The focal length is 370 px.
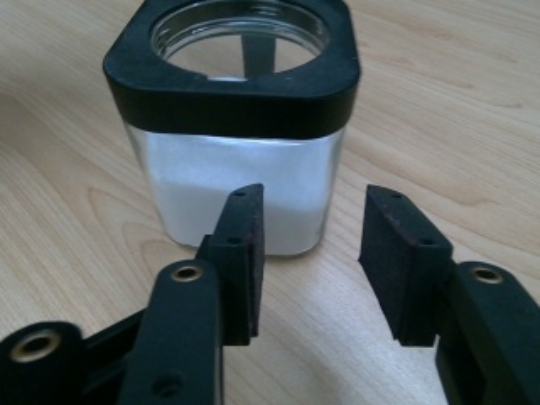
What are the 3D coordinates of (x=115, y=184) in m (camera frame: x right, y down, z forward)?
(-0.076, -0.009, 0.185)

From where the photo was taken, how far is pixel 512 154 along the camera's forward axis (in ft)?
0.657

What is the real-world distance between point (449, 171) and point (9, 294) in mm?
210

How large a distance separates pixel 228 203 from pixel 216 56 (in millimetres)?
84

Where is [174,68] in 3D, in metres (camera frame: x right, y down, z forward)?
(-0.026, -0.037, 0.101)

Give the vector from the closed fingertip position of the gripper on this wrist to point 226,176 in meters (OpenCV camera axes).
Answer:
(-0.027, -0.015, 0.009)

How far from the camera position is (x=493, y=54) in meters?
0.273

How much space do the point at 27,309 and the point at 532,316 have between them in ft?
0.527

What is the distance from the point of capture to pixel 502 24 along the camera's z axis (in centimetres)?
30.8

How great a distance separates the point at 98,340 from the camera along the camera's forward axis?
0.066 metres

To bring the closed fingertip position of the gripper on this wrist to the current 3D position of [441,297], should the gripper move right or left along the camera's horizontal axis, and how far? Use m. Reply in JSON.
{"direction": "right", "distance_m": 0.021}

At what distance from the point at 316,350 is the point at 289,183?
61 mm

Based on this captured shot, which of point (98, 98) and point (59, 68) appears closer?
point (98, 98)

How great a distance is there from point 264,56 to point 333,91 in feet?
0.221

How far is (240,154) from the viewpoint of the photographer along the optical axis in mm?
112

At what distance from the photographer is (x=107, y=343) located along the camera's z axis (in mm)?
66

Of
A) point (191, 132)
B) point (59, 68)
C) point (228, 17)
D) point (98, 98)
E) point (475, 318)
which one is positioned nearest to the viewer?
point (475, 318)

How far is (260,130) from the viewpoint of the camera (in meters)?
0.102

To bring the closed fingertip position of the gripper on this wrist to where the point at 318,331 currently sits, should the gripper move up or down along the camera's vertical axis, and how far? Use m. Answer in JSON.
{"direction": "down", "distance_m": 0.042}

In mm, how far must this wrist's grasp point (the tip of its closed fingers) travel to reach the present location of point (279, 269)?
47

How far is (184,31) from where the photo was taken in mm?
134

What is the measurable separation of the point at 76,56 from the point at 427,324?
28.8cm

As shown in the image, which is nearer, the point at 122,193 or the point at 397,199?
the point at 397,199

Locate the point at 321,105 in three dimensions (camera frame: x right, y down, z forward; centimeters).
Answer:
(1.4, -2.5, 9.6)

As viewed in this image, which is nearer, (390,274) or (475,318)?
(475,318)

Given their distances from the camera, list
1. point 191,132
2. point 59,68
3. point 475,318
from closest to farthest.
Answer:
point 475,318
point 191,132
point 59,68

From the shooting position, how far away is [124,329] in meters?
0.069
